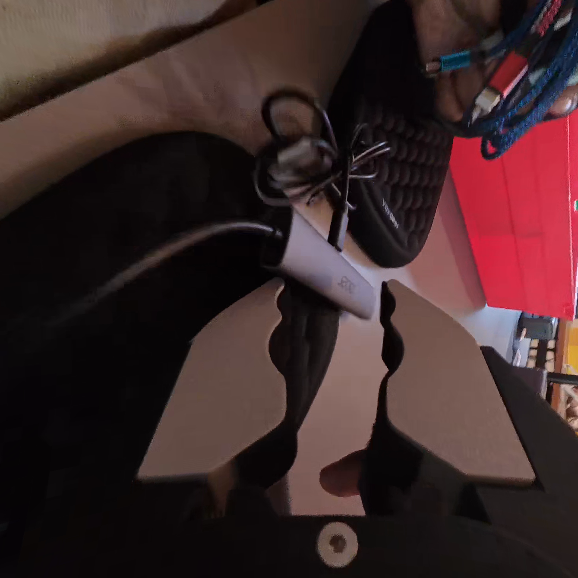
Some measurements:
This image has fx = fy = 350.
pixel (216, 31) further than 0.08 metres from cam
Yes.
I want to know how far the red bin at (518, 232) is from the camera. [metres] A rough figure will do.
0.34 metres.
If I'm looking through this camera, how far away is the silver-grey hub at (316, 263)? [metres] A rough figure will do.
0.13 metres.
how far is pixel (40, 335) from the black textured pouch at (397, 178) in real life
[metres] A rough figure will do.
0.20 metres.
